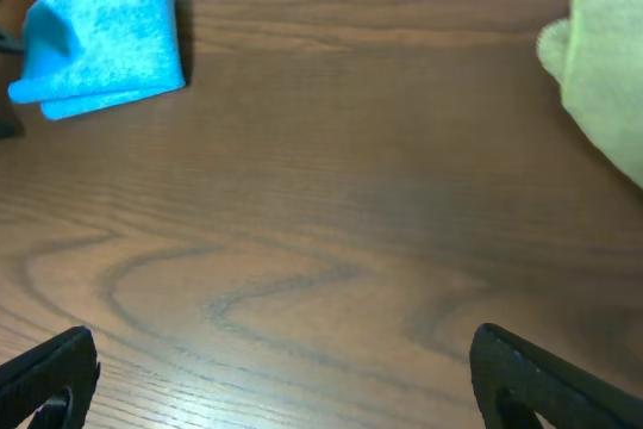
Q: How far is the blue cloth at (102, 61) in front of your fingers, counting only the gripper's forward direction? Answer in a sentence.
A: Ignoring sideways offset, the blue cloth at (102, 61) is ahead of the fingertips along the gripper's pointing direction by 289 millimetres.
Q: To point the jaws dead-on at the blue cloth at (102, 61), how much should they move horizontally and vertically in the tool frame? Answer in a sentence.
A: The gripper is lined up with the blue cloth at (102, 61) once it moves 155 millimetres to the left and 52 millimetres up.
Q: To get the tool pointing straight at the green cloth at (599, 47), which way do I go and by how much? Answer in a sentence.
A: To face the green cloth at (599, 47) head-on, the hand should translate 203 millimetres to the right and 66 millimetres up.
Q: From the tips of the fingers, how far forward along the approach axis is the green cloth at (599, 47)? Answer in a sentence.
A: The forward offset of the green cloth at (599, 47) from the gripper's fingertips along the gripper's axis is 194 millimetres.
